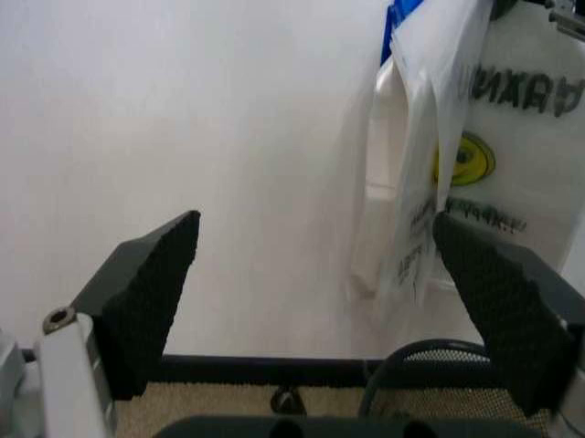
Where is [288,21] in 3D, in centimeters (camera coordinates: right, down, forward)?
(-0.2, -20.2, 39.1)

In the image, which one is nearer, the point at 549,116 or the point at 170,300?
the point at 170,300

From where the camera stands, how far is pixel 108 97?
41.4 cm

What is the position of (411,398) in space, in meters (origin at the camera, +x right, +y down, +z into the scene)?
(0.241, 0.261, 0.578)

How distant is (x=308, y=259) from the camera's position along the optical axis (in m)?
0.500

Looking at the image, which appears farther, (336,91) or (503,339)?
(336,91)

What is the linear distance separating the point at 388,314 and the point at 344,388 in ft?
0.710

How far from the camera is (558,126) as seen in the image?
1.174 ft

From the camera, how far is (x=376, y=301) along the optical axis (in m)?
0.427

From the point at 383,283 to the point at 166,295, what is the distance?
35.6 cm

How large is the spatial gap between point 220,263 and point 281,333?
152 mm

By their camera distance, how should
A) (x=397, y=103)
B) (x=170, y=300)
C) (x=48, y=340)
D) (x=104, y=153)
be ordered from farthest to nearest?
(x=104, y=153) > (x=397, y=103) > (x=170, y=300) > (x=48, y=340)

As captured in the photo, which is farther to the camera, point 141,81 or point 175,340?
point 175,340

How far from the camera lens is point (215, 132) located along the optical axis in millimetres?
433

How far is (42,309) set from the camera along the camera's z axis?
20.55 inches

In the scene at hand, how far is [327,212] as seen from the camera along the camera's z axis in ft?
1.556

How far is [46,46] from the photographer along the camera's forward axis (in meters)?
0.393

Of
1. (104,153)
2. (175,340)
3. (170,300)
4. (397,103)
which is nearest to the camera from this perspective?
(170,300)

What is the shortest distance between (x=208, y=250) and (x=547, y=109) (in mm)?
495

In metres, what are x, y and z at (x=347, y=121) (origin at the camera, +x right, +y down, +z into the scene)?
(0.086, -0.111, 0.433)

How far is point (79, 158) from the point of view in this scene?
0.440 m

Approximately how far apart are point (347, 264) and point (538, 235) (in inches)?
10.52

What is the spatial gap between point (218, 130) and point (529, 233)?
0.454 m
